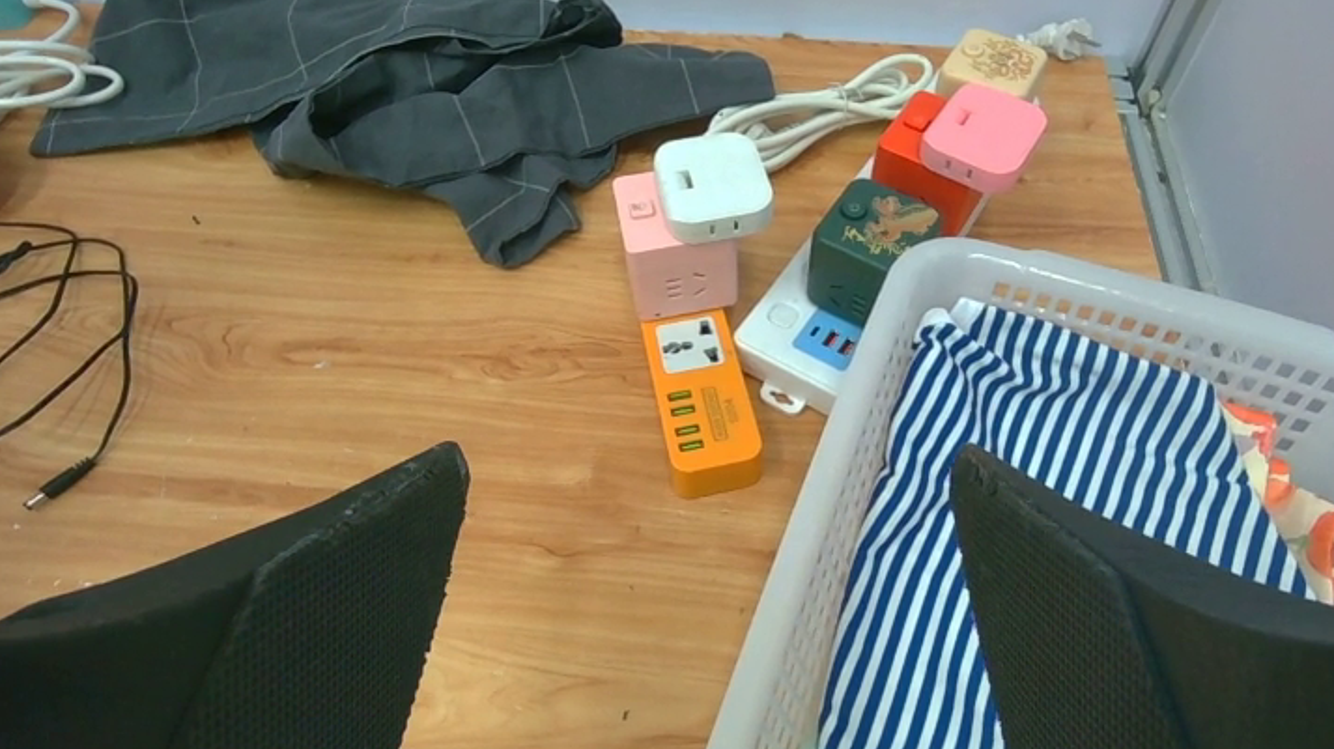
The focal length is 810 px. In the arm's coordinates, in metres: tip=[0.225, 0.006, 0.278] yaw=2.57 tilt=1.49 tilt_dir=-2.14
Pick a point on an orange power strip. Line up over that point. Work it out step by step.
Orange power strip: at (703, 406)
Where the gripper would land: (719, 741)
Gap right in the picture ≈ -0.012 m
Gap up in the picture ≈ 0.159 m
Picture right, in the arm's axes = (cos(yaw), sin(yaw)) = (cos(2.57), sin(2.57)) = (-0.841, 0.541)
Picture up, in the arm's axes = (-sin(yaw), cos(yaw)) = (-0.541, -0.841)
Move = gap right × picture right + gap up × picture up = -0.012 × (-0.841, 0.541) + 0.159 × (-0.541, -0.841) = (-0.076, -0.140) m
Goal = tip + move = (0.225, 0.006) + (-0.076, -0.140) = (0.149, -0.134) m
Distance to move = √((-0.076)² + (-0.140)²) = 0.159 m
Lined up to begin with (within 0.02 m)? 0.159 ≥ 0.02, so no
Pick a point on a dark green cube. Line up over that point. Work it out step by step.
Dark green cube: at (873, 238)
Where the gripper would land: (719, 741)
Gap right in the picture ≈ 0.077 m
Gap up in the picture ≈ 0.226 m
Picture right, in the arm's axes = (cos(yaw), sin(yaw)) = (cos(2.57), sin(2.57)) = (-0.841, 0.541)
Picture up, in the arm's axes = (-sin(yaw), cos(yaw)) = (-0.541, -0.841)
Move = gap right × picture right + gap up × picture up = 0.077 × (-0.841, 0.541) + 0.226 × (-0.541, -0.841) = (-0.187, -0.148) m
Goal = tip + move = (0.225, 0.006) + (-0.187, -0.148) = (0.038, -0.142) m
Distance to move = √((-0.187)² + (-0.148)²) = 0.238 m
Lined up to begin with (within 0.02 m)? 0.238 ≥ 0.02, so no
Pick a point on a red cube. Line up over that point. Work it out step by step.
Red cube: at (908, 144)
Where the gripper would land: (719, 741)
Gap right in the picture ≈ 0.103 m
Gap up in the picture ≈ 0.298 m
Picture right, in the arm's axes = (cos(yaw), sin(yaw)) = (cos(2.57), sin(2.57)) = (-0.841, 0.541)
Picture up, in the arm's axes = (-sin(yaw), cos(yaw)) = (-0.541, -0.841)
Move = gap right × picture right + gap up × picture up = 0.103 × (-0.841, 0.541) + 0.298 × (-0.541, -0.841) = (-0.248, -0.195) m
Goal = tip + move = (0.225, 0.006) + (-0.248, -0.195) = (-0.023, -0.189) m
Distance to move = √((-0.248)² + (-0.195)²) = 0.315 m
Lined up to begin with (within 0.02 m)? 0.315 ≥ 0.02, so no
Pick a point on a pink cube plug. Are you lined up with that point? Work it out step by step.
Pink cube plug: at (675, 256)
Where the gripper would land: (719, 741)
Gap right in the picture ≈ -0.028 m
Gap up in the picture ≈ 0.219 m
Picture right, in the arm's axes = (cos(yaw), sin(yaw)) = (cos(2.57), sin(2.57)) = (-0.841, 0.541)
Picture up, in the arm's axes = (-sin(yaw), cos(yaw)) = (-0.541, -0.841)
Move = gap right × picture right + gap up × picture up = -0.028 × (-0.841, 0.541) + 0.219 × (-0.541, -0.841) = (-0.095, -0.199) m
Goal = tip + move = (0.225, 0.006) + (-0.095, -0.199) = (0.130, -0.193) m
Distance to move = √((-0.095)² + (-0.199)²) = 0.221 m
Lined up (within 0.02 m)? 0.221 ≥ 0.02, so no
